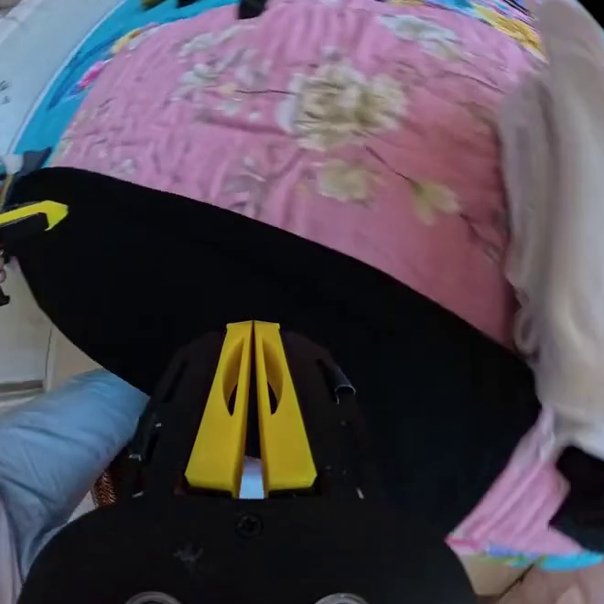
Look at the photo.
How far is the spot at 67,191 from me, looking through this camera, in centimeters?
39.5 cm.
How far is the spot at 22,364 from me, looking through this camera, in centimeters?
105.1 cm.
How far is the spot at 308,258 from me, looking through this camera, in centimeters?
31.8 cm.
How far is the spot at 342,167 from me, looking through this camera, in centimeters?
33.0 cm.
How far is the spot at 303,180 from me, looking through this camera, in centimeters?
33.8 cm.
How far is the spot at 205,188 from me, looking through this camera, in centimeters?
36.8 cm.
